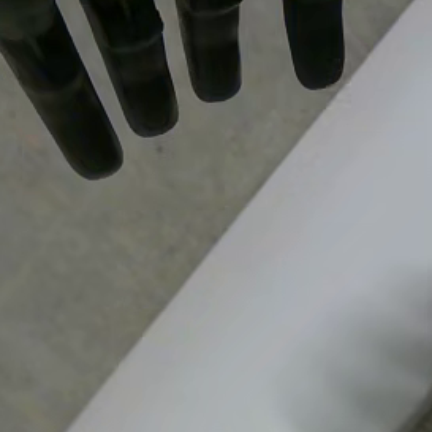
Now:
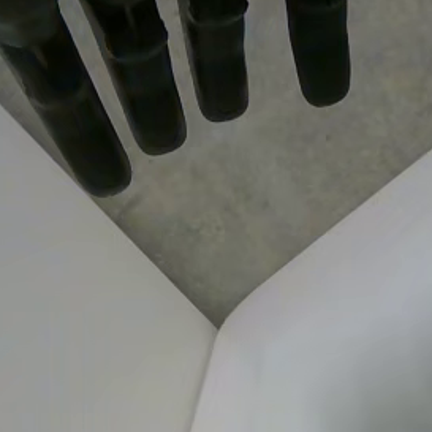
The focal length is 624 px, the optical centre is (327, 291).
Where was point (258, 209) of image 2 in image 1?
[22, 386]
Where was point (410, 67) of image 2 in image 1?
[141, 219]
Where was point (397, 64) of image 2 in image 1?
[128, 218]
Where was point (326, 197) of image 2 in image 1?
[91, 356]
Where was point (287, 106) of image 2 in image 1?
[26, 281]
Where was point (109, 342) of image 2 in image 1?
out of view
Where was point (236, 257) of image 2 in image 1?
out of view
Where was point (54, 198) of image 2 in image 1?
out of view
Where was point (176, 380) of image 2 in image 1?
out of view
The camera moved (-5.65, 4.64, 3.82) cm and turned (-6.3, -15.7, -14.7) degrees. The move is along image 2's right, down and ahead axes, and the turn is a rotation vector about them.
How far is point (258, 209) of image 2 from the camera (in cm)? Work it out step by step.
Match in image 1: (22, 386)
Lens distortion: small
With the camera's turn undone = (22, 386) rotated by (6.3, 15.7, 14.7) degrees = (208, 260)
Disparity in y = 260 - 209 = 51 px
Pixels from centre = 260 - 291 = -31 px
Depth = (focal length * move down - pixels from centre * move ahead) / disparity = (624 * 4.64 - (-31) * 3.82) / 51 = (2895.36 - (-118.42)) / 51 = 3013.78 / 51 = 59.1 cm
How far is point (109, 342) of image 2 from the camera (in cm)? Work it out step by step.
Match in image 1: out of view, so can't triangulate
Depth by eye ~ 43.3 cm
